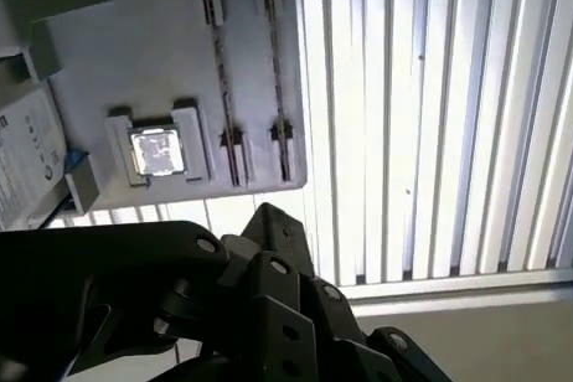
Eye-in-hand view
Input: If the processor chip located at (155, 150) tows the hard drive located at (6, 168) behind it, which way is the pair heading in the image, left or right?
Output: right
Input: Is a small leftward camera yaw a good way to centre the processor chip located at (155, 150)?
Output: yes
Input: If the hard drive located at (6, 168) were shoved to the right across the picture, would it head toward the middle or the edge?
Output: the middle
